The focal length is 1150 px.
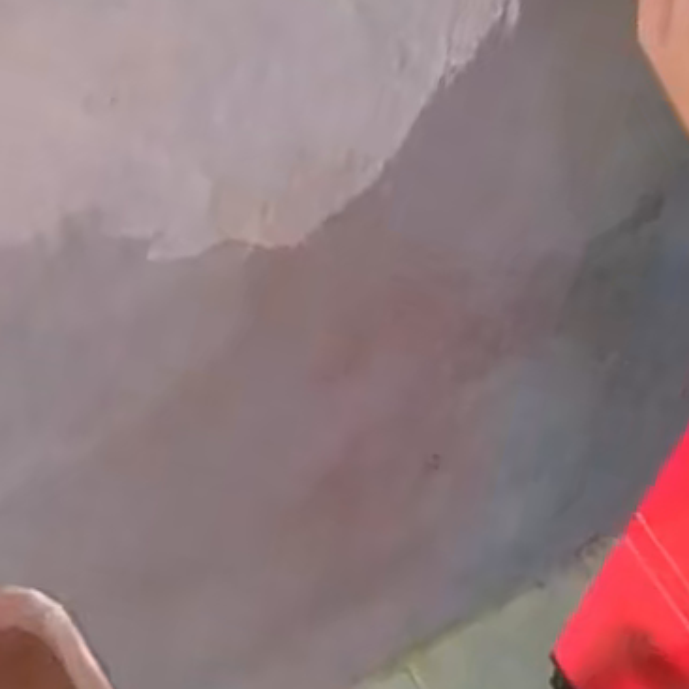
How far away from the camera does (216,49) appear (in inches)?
20.17

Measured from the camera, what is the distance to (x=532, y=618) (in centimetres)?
144.9

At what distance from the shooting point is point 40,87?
1.538 feet

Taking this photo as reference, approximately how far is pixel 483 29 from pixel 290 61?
11.3cm

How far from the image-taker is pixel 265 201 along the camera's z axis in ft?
2.003

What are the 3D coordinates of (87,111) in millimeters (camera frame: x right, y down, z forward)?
(-107, -96, 493)

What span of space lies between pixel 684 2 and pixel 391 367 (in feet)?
1.466

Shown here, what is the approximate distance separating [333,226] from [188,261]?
0.298 feet

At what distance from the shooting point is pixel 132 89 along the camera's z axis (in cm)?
50.0

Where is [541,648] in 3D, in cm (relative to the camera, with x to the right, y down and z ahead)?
(25.3, 39.1, 144.5)

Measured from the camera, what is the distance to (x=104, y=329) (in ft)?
2.041

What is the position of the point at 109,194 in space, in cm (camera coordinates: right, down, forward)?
(-10.8, -6.8, 54.2)

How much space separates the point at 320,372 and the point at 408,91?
0.807 feet

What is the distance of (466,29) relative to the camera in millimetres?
591

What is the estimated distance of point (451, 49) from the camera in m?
0.598

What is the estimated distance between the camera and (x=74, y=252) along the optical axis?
56.0 centimetres

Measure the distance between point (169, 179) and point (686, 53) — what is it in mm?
244
